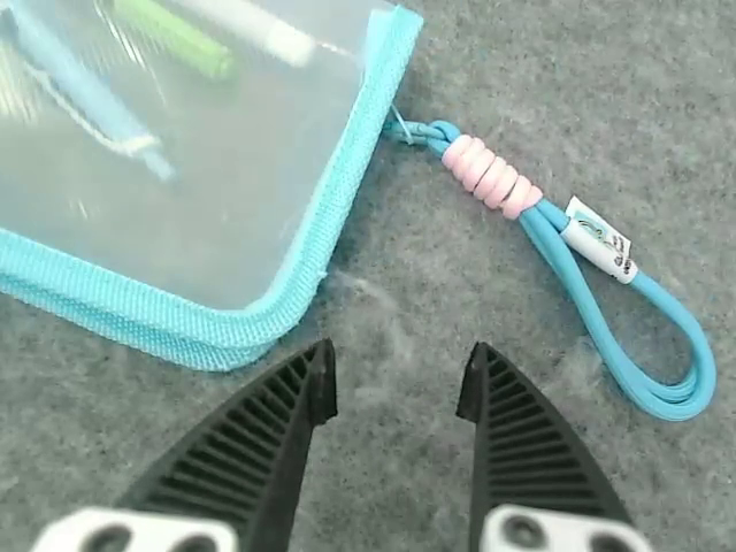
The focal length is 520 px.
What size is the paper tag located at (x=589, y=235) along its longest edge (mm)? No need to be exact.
29
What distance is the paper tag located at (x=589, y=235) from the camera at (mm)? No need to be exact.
176
